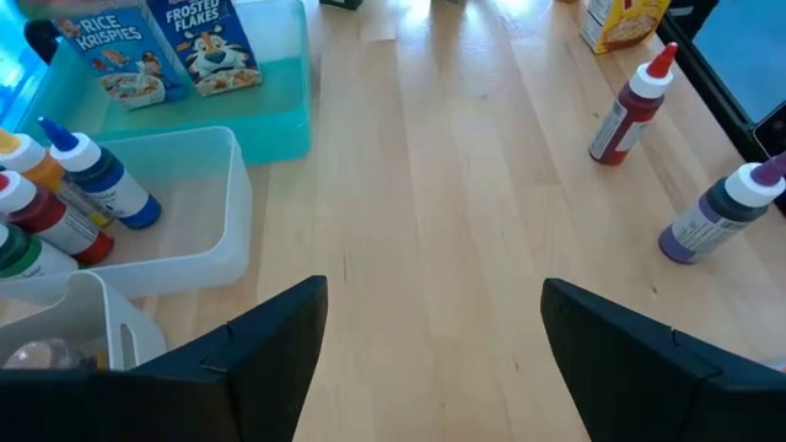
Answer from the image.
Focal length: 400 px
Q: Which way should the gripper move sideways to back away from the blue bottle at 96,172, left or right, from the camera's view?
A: right
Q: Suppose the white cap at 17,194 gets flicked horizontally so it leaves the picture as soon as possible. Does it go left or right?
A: left
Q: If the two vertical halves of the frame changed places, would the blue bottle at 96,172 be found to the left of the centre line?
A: no
